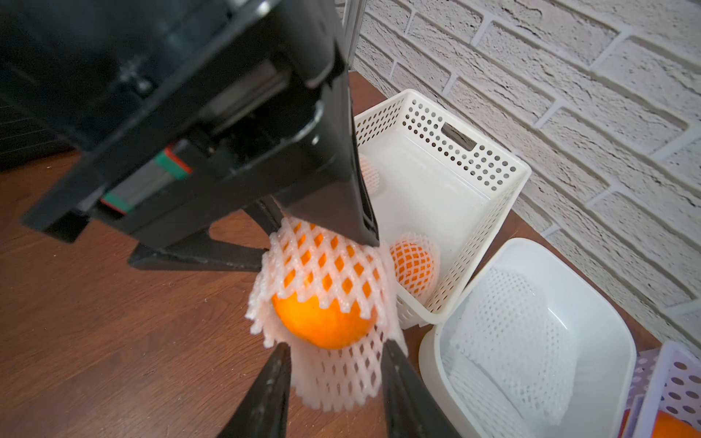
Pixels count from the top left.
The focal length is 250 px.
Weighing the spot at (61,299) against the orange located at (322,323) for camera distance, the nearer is the orange located at (322,323).
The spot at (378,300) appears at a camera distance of 103 mm.
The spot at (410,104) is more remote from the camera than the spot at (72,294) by 220 mm.
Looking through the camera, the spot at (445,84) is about 510 mm away.
